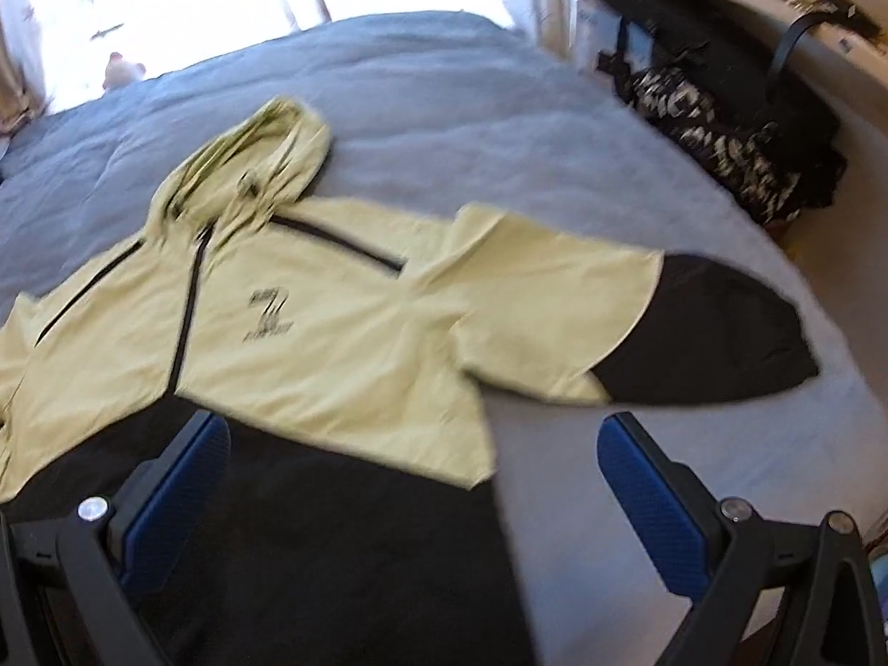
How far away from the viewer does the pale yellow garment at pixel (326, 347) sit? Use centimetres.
38.9 centimetres, roughly.
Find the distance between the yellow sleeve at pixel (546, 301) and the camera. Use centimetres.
Close to 40.8 centimetres.
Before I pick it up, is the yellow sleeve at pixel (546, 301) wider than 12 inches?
No.
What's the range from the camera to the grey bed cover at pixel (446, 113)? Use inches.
Estimated at 26.7 inches.
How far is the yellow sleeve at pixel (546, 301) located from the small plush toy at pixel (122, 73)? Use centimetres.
approx 146.2 centimetres
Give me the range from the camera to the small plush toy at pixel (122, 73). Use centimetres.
109.2 centimetres.
